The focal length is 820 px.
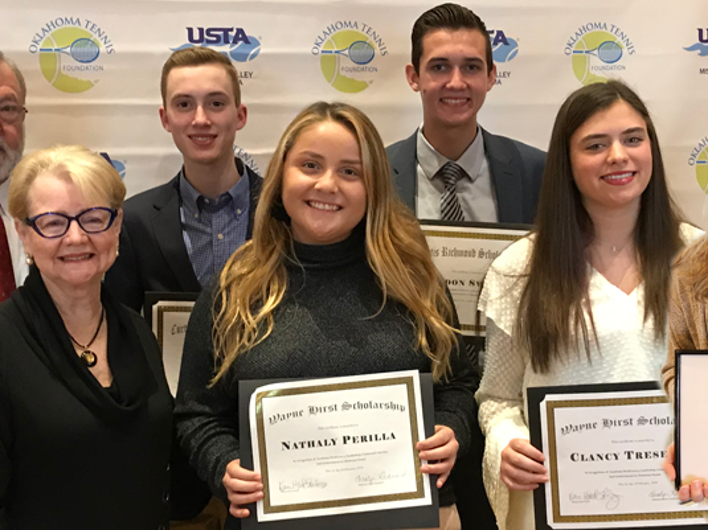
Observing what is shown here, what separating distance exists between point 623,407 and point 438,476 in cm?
48

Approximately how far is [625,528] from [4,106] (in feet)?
7.69

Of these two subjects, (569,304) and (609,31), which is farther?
(609,31)

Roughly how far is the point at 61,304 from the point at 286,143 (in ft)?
2.38

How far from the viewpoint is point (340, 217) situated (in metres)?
2.18

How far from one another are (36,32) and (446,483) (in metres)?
2.60

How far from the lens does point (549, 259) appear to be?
6.93 ft

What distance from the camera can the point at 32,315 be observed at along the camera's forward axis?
2053 mm

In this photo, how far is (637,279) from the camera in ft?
6.74

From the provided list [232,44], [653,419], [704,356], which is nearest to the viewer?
[704,356]

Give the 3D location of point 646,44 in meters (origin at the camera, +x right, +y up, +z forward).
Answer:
(1.30, 0.98, 3.61)

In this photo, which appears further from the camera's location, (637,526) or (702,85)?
(702,85)

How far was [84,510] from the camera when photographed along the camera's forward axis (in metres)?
2.02

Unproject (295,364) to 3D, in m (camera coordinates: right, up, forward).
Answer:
(-0.15, -0.25, 2.09)

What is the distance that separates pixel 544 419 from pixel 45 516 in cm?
122

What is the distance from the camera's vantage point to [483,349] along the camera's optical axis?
2.65 metres

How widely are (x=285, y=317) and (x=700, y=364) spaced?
3.50 feet

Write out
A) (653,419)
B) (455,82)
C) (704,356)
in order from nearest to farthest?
(704,356)
(653,419)
(455,82)

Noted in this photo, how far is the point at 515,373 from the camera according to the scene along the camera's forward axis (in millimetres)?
2193

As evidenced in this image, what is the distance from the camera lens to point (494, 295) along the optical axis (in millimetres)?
2201

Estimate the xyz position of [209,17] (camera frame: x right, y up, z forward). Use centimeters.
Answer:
(-62, 107, 358)

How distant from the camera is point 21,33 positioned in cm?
353

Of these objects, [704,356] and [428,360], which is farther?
[428,360]
